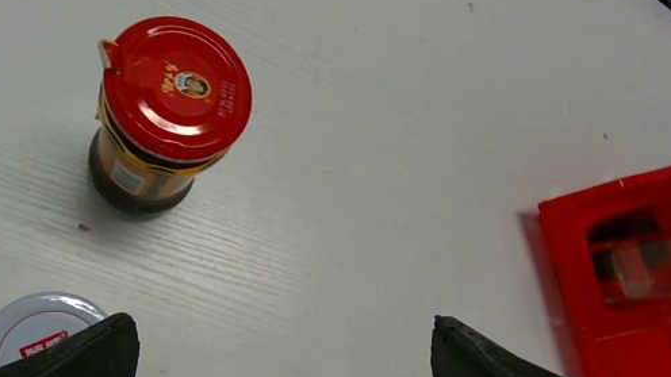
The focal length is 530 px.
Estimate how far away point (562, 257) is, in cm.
47.0
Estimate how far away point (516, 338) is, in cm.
47.6
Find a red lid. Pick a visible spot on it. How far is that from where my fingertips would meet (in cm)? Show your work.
Where the fingertips would meet: at (281, 327), depth ~ 14.9 cm
Red lid: at (177, 85), depth ~ 22.9 cm
Forward = object depth - fingertip depth = 22.9 - 14.9 = 8.0 cm
Right of the fingertips ~ -4.8 cm
Down from the fingertips ~ -9.5 cm
Distance = sqrt(forward**2 + right**2 + down**2) = sqrt(8.0**2 + (-4.8)**2 + (-9.5)**2) = 13.3 cm
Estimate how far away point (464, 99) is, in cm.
48.2
